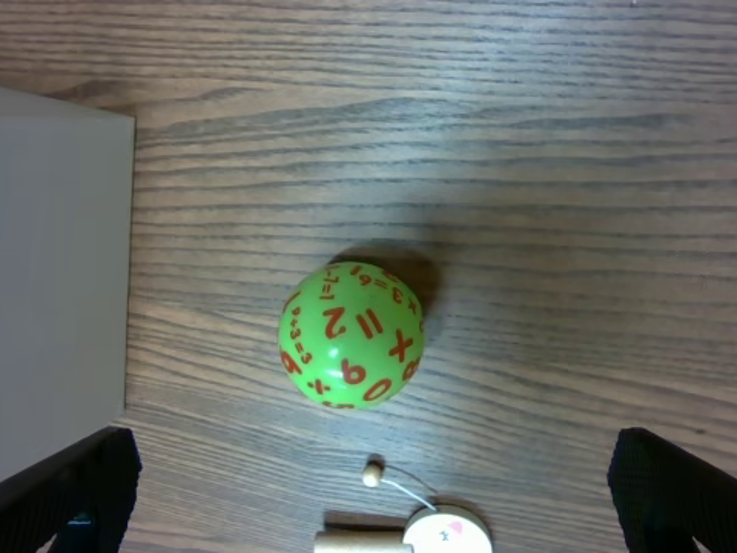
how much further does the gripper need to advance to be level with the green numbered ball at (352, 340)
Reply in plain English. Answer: The remaining forward travel before the fingers are even with the green numbered ball at (352, 340) is 9.4 centimetres.
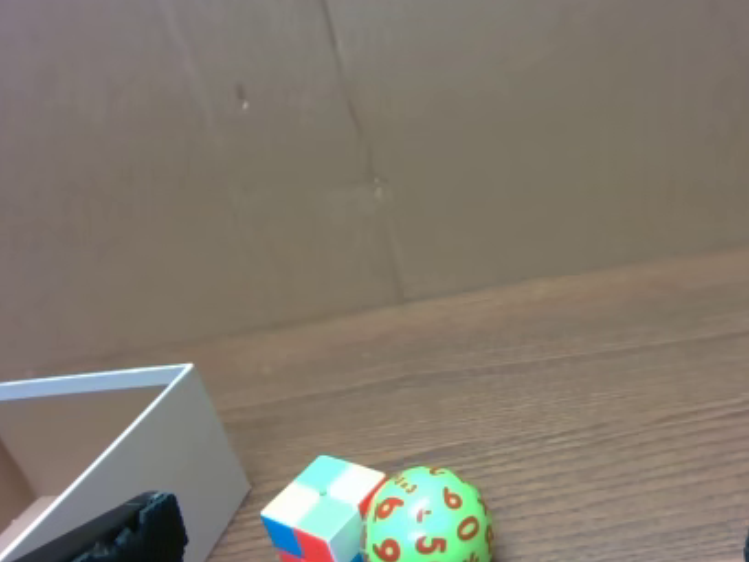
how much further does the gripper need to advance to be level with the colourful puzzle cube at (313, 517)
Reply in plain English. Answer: The remaining forward travel before the fingers are even with the colourful puzzle cube at (313, 517) is 16.1 centimetres.
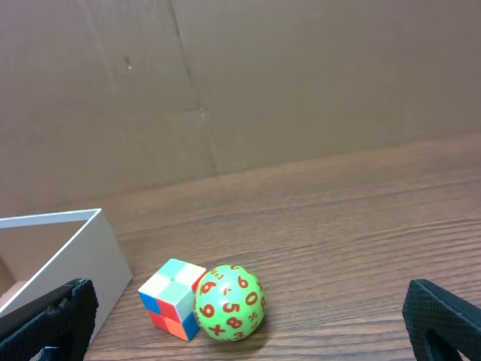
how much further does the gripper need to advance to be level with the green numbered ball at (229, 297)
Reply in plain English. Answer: The remaining forward travel before the fingers are even with the green numbered ball at (229, 297) is 13.5 centimetres.
